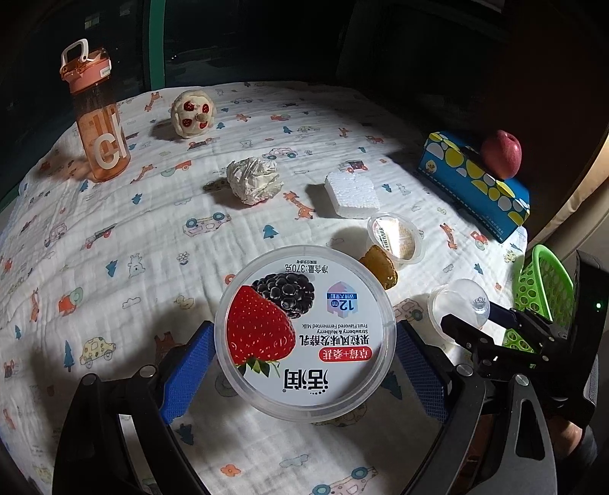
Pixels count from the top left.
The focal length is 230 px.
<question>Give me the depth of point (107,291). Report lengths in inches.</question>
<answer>Roughly 7 in</answer>
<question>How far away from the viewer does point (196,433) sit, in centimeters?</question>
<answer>Roughly 13 cm</answer>
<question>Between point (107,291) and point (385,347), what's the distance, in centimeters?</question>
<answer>Roughly 25 cm</answer>
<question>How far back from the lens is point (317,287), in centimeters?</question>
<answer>Roughly 11 cm</answer>
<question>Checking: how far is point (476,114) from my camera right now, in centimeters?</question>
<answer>Roughly 33 cm</answer>
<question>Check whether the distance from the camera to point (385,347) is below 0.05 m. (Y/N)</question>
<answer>N</answer>
